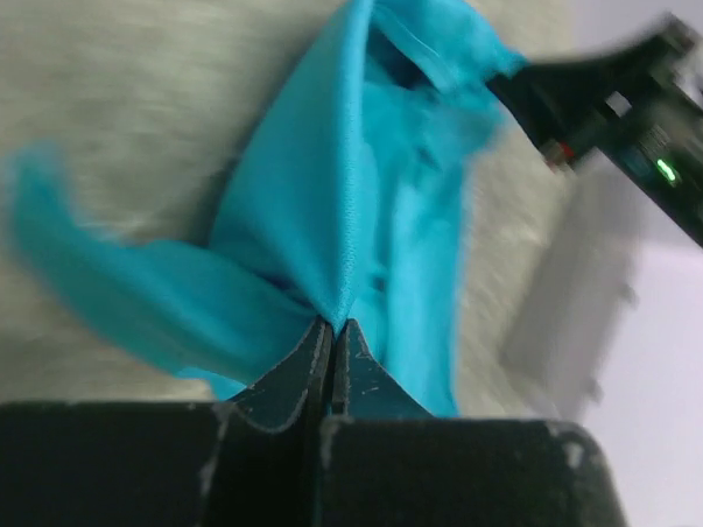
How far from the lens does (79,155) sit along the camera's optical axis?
21.0 centimetres

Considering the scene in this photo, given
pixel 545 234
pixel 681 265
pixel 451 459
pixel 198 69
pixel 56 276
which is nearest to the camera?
pixel 451 459

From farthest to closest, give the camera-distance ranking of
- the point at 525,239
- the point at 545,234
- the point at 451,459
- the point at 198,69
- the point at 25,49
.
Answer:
the point at 545,234
the point at 525,239
the point at 198,69
the point at 25,49
the point at 451,459

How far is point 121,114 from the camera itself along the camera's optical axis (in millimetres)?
220

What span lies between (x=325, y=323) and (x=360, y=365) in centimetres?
3.6

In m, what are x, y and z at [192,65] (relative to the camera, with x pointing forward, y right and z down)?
(0.239, -0.083, -0.103)

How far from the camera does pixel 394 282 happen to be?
393mm

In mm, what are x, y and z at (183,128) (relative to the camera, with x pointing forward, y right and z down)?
(243, -89, -71)

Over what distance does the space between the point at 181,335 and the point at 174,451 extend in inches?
7.29

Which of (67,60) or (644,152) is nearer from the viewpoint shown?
(67,60)

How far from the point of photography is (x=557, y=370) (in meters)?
0.868

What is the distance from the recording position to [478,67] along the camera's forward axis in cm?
34.1

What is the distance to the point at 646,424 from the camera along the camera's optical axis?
2.505ft

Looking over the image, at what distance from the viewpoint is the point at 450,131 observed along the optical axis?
15.67 inches

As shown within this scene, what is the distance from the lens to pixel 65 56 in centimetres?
19.8

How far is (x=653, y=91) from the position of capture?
26.8cm

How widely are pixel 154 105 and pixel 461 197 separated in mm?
311

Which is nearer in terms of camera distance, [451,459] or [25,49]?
[451,459]

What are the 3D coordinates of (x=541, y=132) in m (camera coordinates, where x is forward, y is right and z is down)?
(0.330, 0.138, -0.095)

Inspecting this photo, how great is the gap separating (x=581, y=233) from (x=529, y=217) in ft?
0.866

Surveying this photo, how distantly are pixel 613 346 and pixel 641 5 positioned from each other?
1.912ft

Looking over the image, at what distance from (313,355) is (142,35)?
7.64 inches

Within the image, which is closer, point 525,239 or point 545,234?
point 525,239
